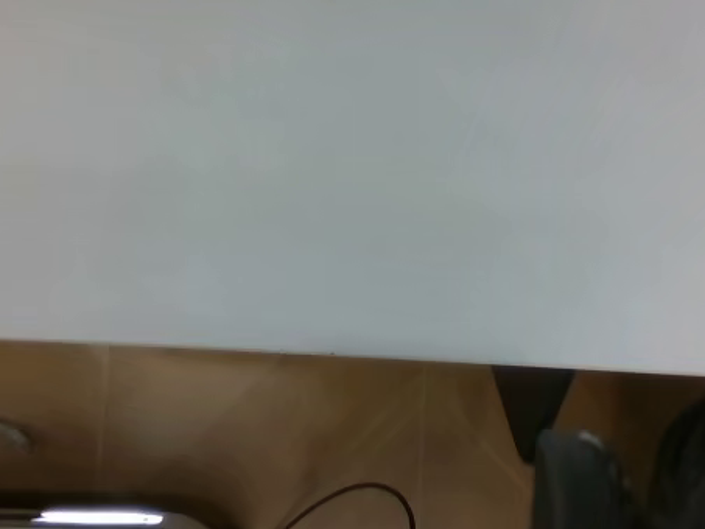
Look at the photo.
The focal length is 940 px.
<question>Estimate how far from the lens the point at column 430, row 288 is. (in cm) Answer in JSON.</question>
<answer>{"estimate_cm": 42.9}</answer>
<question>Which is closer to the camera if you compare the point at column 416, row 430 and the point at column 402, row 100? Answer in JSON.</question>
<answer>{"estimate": "point at column 402, row 100"}</answer>
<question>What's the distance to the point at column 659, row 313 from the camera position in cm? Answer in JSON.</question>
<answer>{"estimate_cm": 44.1}</answer>
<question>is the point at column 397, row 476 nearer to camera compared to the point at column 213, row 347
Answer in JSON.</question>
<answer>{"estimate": false}</answer>
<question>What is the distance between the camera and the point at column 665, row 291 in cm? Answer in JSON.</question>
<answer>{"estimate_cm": 44.2}</answer>
